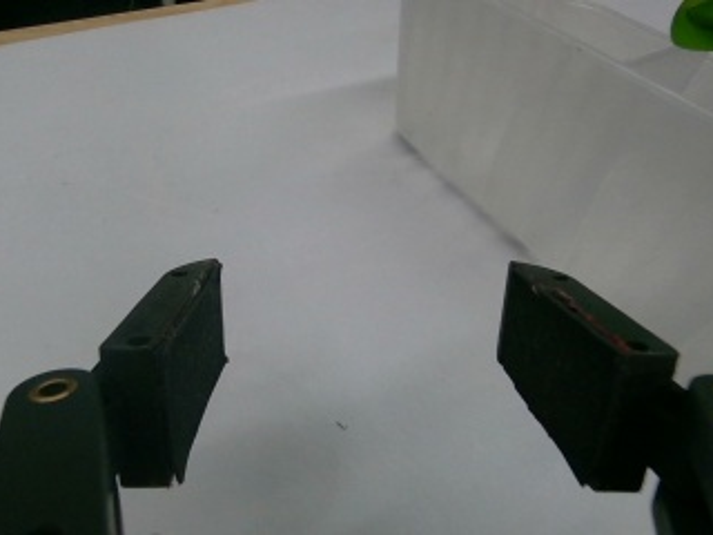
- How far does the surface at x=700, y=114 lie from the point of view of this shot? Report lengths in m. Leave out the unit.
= 0.14
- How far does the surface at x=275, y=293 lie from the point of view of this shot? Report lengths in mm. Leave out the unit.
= 194
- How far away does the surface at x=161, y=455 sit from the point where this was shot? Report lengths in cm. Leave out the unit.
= 7
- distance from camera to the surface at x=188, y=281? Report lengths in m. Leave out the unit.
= 0.09
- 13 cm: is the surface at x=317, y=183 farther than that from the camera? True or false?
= True
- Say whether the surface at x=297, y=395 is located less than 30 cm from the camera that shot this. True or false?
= True
